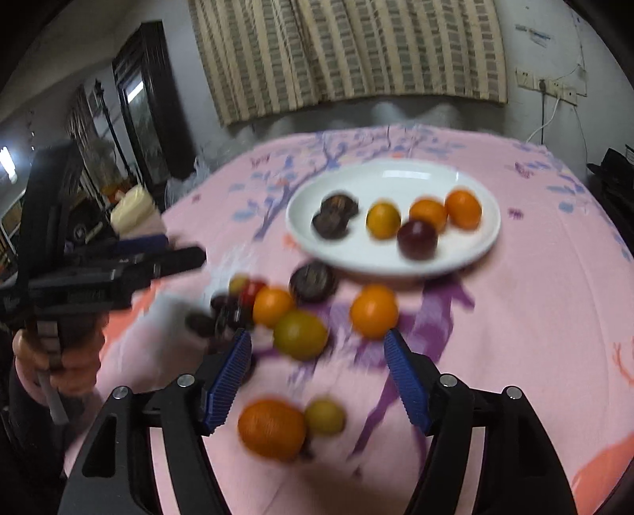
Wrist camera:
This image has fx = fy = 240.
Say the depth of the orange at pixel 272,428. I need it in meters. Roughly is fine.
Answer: Approx. 0.12 m.
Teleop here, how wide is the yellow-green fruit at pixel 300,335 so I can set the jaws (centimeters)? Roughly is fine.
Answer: Approx. 4 cm.
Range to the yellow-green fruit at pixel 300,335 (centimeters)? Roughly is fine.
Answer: Approx. 17 cm.
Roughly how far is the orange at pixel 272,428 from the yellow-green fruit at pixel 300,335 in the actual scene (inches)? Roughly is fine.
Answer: Approx. 3 in.
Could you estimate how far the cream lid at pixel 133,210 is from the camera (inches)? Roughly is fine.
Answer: Approx. 11 in.
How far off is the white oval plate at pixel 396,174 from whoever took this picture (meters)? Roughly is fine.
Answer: Approx. 0.35 m.
